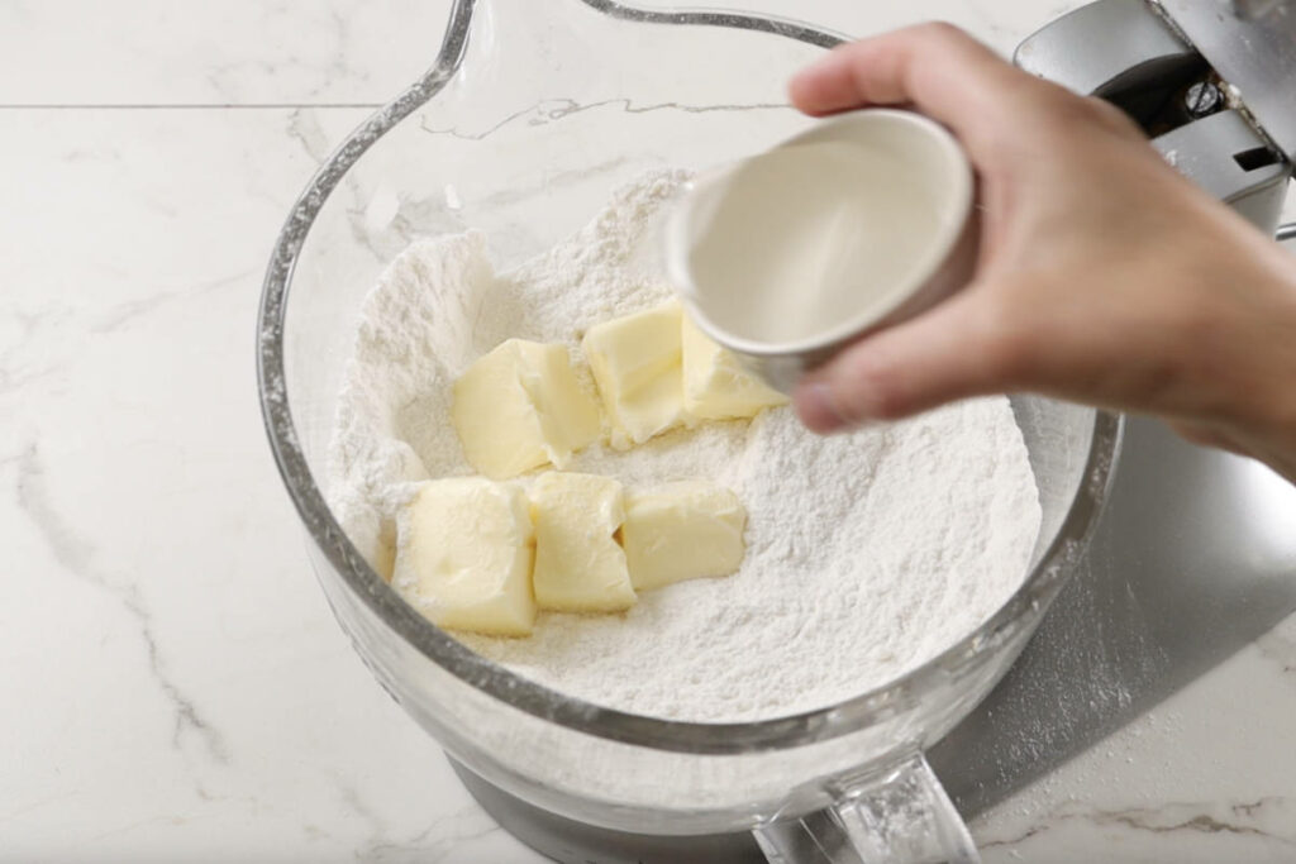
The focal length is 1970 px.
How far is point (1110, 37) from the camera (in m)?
0.478
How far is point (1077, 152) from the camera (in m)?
0.381
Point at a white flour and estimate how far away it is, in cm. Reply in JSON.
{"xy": [808, 495], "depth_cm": 49.3}
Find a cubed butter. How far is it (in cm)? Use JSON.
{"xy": [468, 555], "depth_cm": 46.1}
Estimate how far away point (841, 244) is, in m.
0.418
